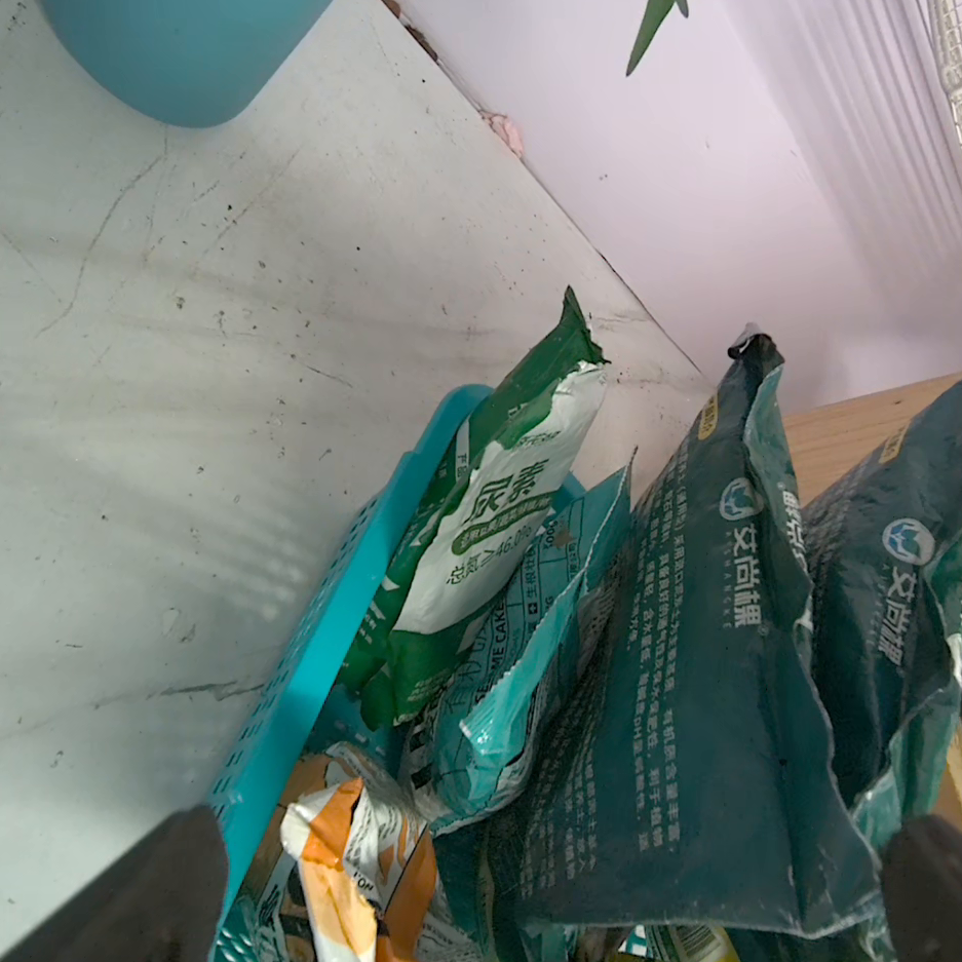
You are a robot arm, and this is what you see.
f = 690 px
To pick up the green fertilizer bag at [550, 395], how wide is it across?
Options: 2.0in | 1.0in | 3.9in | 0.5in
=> 2.0in
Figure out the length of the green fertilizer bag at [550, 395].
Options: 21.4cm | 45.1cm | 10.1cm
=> 21.4cm
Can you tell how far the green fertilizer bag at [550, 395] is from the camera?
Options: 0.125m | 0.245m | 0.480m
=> 0.245m
